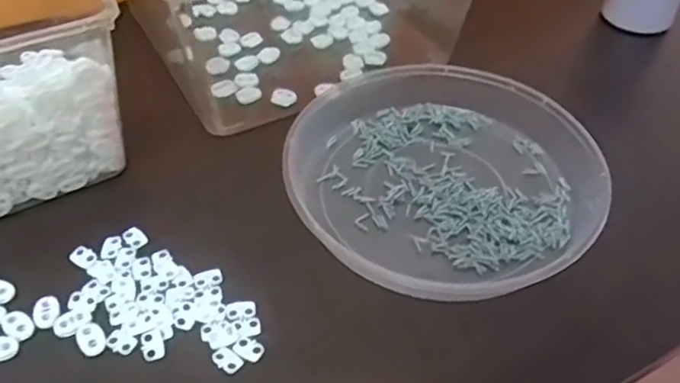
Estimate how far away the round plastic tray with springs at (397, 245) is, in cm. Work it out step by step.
Edges: (284, 182), (612, 182)
Physical span ≈ 25.5 cm
Apparent span = 612 - 284 = 328 px
Focal length ≈ 600 px
Depth = focal length × physical span / apparent span = 600 × 25.5 / 328 = 46.6 cm
